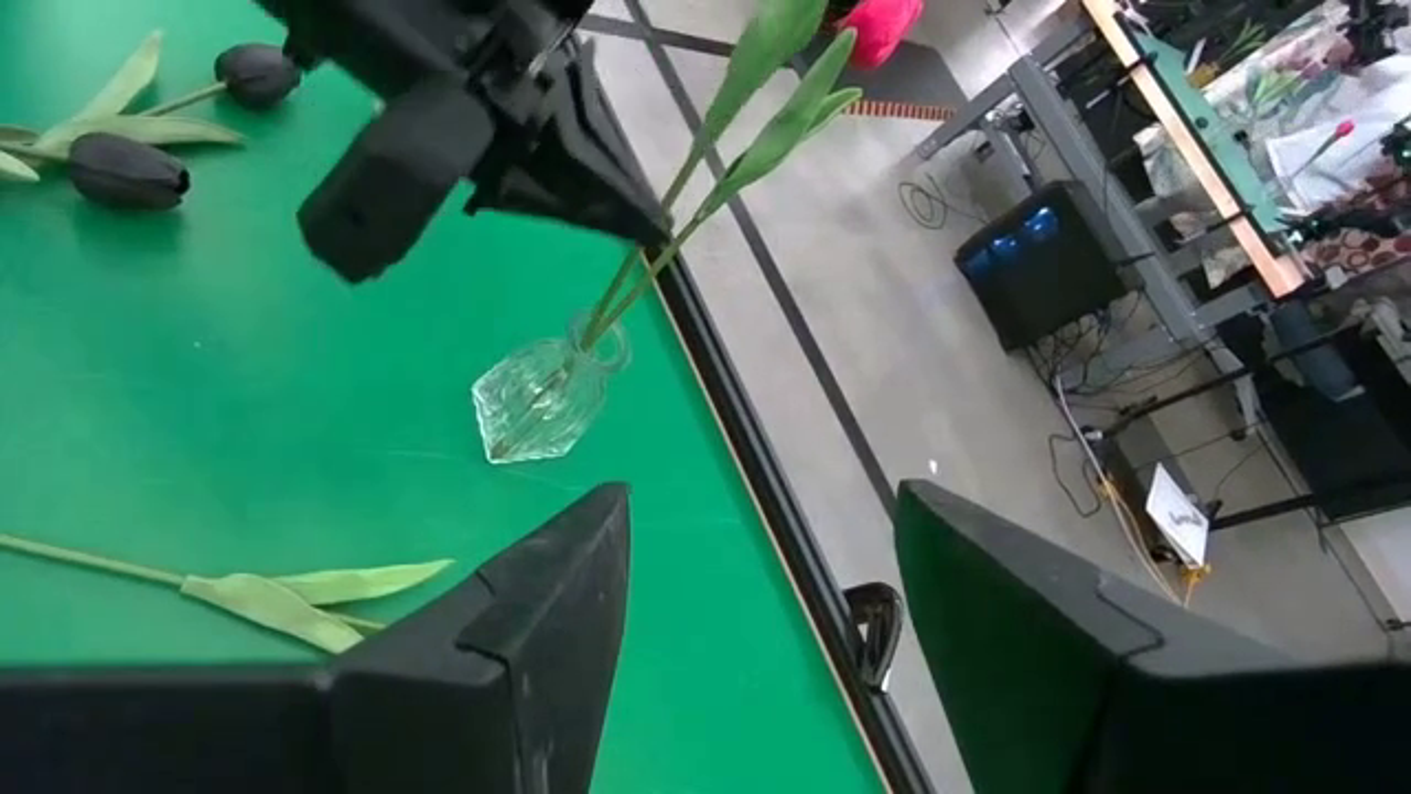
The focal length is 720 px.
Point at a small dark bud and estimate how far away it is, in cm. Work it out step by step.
Pixel: (124, 175)
Edge pixels: (117, 206), (137, 143)
Apparent span = √((137 - 117)² + (206 - 143)²) = 66 px
True span ≈ 3.3 cm
Depth = focal length · true span / apparent span = 720 · 3.3 / 66 = 36.0 cm
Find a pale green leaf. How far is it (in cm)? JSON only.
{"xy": [252, 596], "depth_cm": 33.2}
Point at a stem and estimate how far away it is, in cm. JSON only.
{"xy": [212, 89], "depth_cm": 41.6}
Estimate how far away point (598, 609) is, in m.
0.082
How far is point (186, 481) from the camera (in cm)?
33.7
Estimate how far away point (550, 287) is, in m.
0.512
